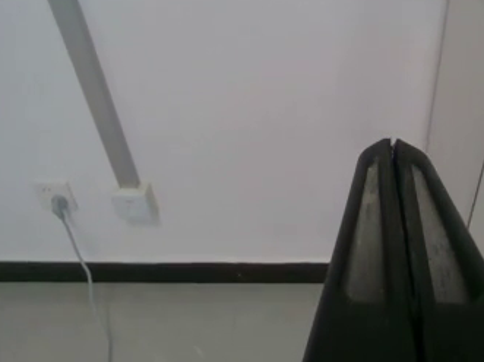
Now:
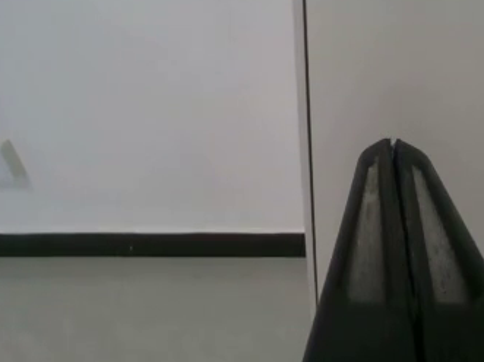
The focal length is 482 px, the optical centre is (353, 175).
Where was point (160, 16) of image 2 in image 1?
[308, 87]
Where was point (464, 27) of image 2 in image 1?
out of view
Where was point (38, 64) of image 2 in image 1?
[194, 125]
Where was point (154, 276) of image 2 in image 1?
[264, 301]
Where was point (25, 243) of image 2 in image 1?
[148, 271]
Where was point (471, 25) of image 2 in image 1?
out of view
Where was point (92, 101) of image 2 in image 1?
[234, 154]
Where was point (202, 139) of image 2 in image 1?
[324, 185]
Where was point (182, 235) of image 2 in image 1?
[290, 265]
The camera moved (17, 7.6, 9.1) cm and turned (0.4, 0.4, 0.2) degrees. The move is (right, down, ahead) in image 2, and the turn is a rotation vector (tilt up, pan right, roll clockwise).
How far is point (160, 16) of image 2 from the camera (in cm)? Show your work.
In image 1: (308, 87)
Lens distortion: small
With the camera's turn undone = (308, 87) rotated by (-0.4, -0.4, -0.2) degrees = (304, 91)
Parallax in x = 304 - 160 = 144 px
Pixels from centre = 304 - 353 = -49 px
Depth = (focal length * move right - pixels from centre * move ahead) / parallax = (482 * 17 - (-49) * 9.1) / 144 = (8194 - (-445.9)) / 144 = 8639.9 / 144 = 60.0 cm
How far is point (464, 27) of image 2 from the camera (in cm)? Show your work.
In image 1: out of view, so can't triangulate
Estimated depth ~ 36.5 cm
